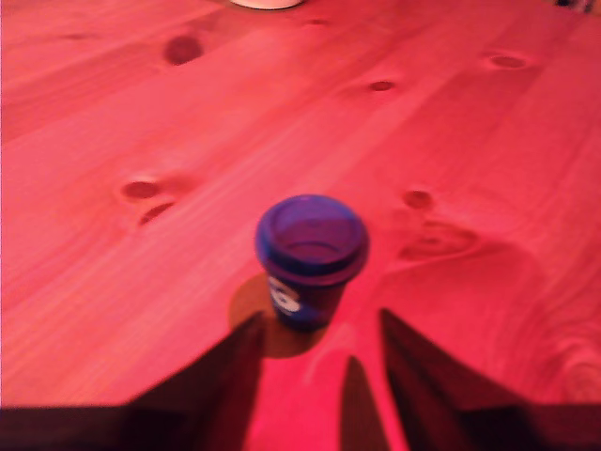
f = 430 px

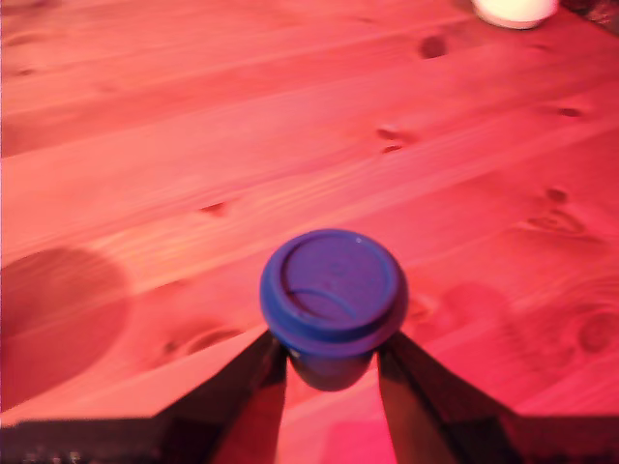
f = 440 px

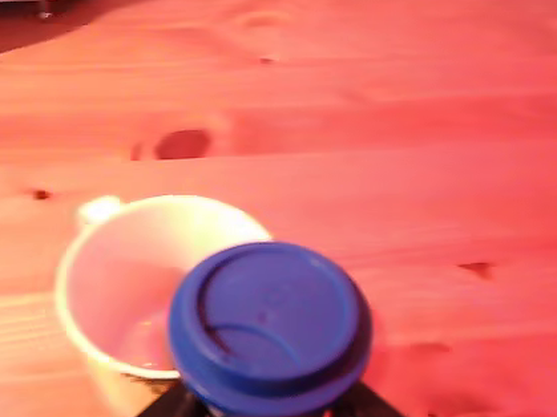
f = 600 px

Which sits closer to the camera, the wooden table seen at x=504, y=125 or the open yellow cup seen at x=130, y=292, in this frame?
the open yellow cup

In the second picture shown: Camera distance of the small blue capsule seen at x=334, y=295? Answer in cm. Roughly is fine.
10 cm

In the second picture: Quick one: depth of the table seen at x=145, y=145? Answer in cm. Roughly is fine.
32 cm

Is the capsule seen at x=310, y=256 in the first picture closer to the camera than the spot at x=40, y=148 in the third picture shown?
yes

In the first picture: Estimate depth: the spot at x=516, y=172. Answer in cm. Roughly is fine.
22 cm

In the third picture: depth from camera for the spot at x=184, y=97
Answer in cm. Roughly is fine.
41 cm

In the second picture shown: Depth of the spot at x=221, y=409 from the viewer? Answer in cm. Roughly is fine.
8 cm

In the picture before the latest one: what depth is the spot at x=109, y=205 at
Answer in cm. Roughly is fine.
28 cm

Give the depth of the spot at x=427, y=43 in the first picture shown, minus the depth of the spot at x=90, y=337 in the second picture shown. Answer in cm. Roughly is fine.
9 cm

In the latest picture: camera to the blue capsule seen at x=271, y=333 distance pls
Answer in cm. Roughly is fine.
9 cm

